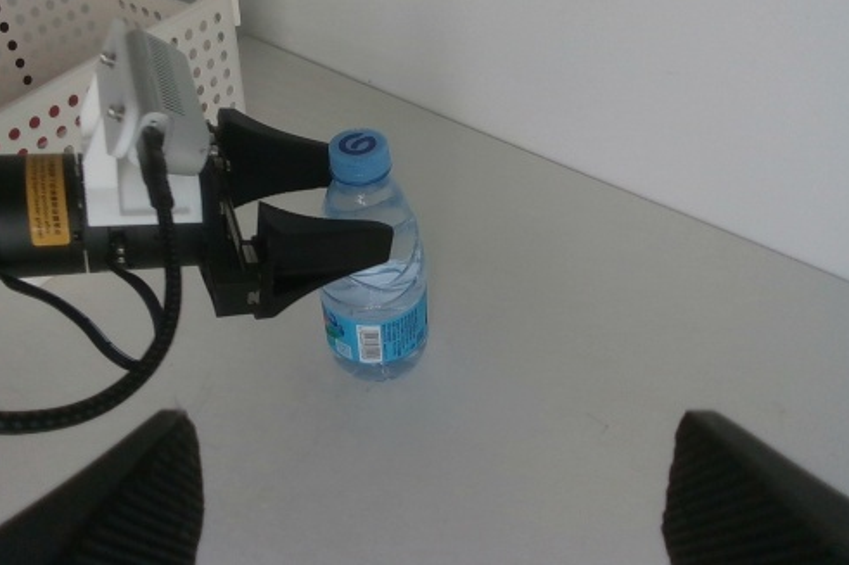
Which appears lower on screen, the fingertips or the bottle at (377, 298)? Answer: The fingertips
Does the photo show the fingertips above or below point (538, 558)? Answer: Above
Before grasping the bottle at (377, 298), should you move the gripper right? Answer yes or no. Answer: No
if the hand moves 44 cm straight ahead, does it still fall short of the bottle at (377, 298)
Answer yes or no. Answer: No
